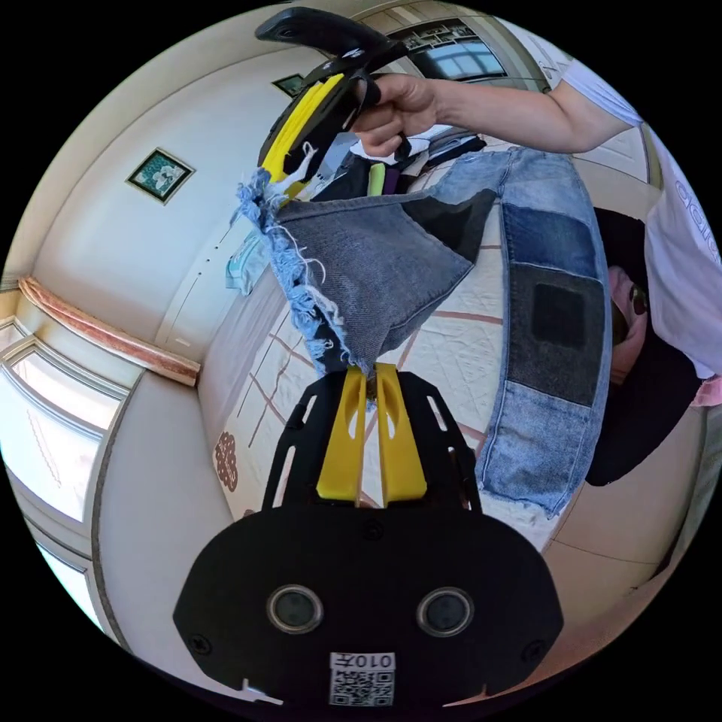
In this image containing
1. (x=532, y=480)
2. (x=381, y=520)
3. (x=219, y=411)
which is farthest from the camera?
(x=219, y=411)

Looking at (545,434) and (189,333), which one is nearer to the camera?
(545,434)

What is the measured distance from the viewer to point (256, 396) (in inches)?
28.16

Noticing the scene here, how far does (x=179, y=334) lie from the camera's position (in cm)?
145.6

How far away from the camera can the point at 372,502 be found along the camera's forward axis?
1.080 feet

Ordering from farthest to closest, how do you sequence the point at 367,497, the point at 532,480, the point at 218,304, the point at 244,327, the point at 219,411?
1. the point at 218,304
2. the point at 244,327
3. the point at 219,411
4. the point at 367,497
5. the point at 532,480

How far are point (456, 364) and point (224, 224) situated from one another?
2291mm

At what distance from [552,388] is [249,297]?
1.66 m

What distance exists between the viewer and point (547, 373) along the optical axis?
0.782ft

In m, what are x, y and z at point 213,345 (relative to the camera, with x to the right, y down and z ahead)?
(-1.259, -0.188, 1.507)

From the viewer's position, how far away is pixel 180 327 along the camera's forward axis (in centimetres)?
144.9

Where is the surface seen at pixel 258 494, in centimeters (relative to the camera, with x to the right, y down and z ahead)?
(-31.4, 37.8, 51.6)

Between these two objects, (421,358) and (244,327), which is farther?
(244,327)

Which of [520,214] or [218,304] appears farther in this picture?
[218,304]

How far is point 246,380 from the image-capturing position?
823 mm

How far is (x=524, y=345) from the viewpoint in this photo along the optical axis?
0.880 ft

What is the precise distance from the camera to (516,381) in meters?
0.26

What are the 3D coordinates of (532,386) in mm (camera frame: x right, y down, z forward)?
(243, 26, 245)

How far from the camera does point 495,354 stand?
29.9 centimetres

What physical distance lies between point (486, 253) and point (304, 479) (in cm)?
50.5

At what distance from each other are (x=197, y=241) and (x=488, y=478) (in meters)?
2.41

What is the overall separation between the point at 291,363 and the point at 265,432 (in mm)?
236

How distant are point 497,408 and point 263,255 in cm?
178.9
